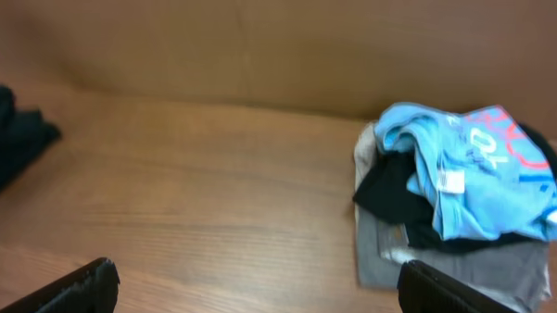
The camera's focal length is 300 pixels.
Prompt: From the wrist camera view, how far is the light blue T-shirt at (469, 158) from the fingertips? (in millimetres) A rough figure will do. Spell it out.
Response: Four hundred three millimetres.

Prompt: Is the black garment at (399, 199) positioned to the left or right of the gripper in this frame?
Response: Right.

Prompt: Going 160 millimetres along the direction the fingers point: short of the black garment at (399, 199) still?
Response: Yes.

